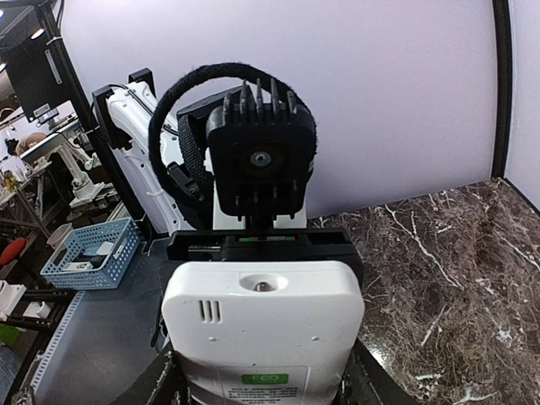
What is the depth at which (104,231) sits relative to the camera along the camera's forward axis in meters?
0.819

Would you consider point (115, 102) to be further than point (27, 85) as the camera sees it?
No

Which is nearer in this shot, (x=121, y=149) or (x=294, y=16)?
(x=121, y=149)

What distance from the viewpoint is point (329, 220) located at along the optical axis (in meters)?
0.671

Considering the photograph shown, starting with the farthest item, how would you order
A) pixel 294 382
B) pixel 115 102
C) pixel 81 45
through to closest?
pixel 81 45, pixel 115 102, pixel 294 382

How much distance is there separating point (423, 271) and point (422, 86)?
15.67 inches

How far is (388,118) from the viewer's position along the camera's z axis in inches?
23.18

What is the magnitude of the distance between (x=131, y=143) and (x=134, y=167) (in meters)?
0.045

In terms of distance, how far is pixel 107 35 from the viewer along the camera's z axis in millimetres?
502

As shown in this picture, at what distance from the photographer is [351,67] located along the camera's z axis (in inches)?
21.08

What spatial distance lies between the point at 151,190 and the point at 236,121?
0.404 meters

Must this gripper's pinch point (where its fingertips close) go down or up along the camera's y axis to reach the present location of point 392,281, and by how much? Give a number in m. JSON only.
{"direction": "down", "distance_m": 0.089}

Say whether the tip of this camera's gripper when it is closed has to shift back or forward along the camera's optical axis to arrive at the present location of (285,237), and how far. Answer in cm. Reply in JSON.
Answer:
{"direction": "forward", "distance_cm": 5.7}

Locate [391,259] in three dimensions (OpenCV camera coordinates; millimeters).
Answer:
(250, 109, 515)

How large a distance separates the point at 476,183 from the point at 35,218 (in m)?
3.531

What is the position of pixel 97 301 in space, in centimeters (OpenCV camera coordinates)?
(-42.6, 25.5, 63.6)

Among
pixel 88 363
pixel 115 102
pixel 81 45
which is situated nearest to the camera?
pixel 115 102

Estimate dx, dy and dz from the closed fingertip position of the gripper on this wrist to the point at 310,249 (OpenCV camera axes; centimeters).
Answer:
(2.3, -3.0, 4.3)

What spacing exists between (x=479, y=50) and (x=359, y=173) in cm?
43.7

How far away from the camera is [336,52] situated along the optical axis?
52.0cm

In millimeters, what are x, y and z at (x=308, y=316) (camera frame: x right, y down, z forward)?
(12, 30, 72)

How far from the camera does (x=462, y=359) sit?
1.015ft

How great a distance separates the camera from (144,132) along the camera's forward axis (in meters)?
0.317

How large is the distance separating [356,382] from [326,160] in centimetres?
60.5

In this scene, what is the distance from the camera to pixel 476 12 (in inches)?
16.77

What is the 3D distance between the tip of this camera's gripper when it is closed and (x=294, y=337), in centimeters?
2.5

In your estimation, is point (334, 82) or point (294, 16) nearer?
point (294, 16)
